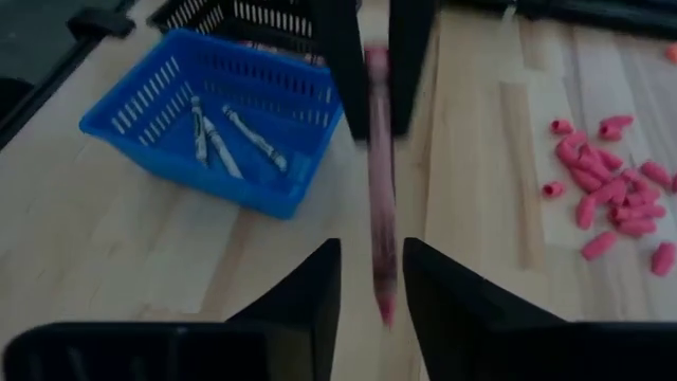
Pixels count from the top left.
Q1. If the silver-grey crayon at (255, 138) is towed to the left on screen, is it being pulled toward the red-pink crayon at (600, 243)?
A1. no

Q2. A person facing the same way as the camera: which side of the red-pink crayon at (600, 243) is the silver-grey crayon at (255, 138) on for them, right or left?
A2. left

Q3. I want a half-size crop that includes the pink crayon at (652, 169). Which half do I discard, right or left?
A3. left

Q4. Were the pink crayon at (652, 169) exchanged with an item placed at the very middle of the picture, in which direction, right or left, would the item be carried?
A4. right

